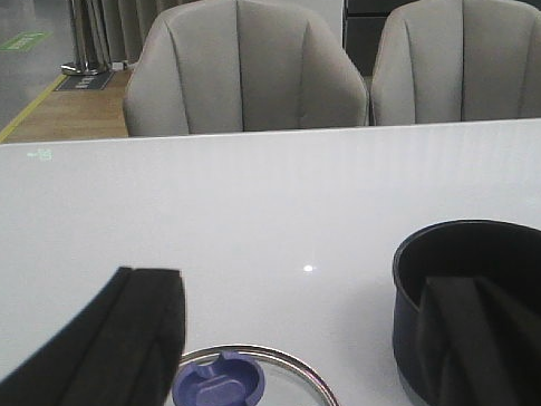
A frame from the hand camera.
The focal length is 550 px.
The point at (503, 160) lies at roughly 0.801 meters from the camera.
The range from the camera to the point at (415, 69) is 1.167 meters.
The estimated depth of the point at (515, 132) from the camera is 0.893 meters.
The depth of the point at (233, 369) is 0.388 meters.
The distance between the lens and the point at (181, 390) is 0.369 meters.
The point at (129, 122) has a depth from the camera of 1.048 meters.
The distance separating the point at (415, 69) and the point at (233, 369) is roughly 0.942 meters.
